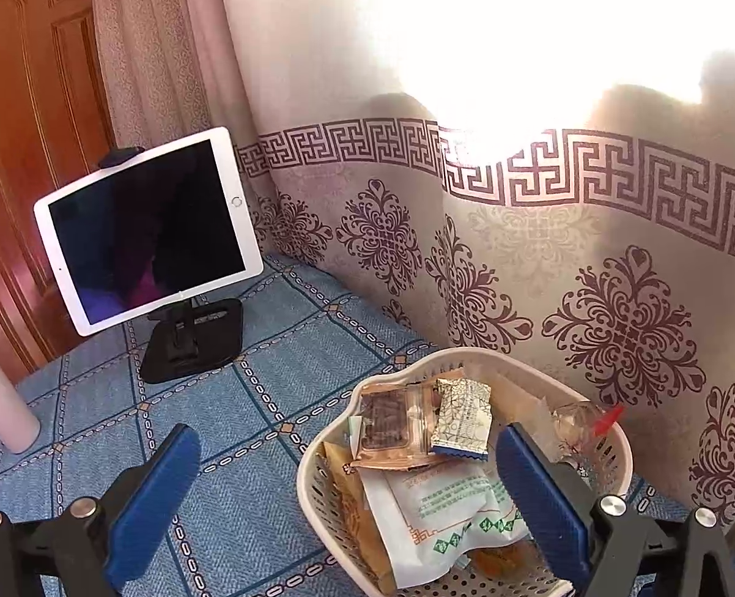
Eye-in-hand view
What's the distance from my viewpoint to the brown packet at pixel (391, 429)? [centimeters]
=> That's 18.1 centimeters.
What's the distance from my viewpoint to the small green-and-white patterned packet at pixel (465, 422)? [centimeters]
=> That's 16.1 centimeters.
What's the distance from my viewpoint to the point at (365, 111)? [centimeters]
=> That's 36.2 centimeters.
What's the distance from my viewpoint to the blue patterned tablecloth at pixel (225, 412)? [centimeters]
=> That's 33.7 centimeters.
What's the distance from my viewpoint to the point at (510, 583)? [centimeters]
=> That's 16.4 centimeters.
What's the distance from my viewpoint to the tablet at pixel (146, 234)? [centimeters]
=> That's 34.3 centimeters.
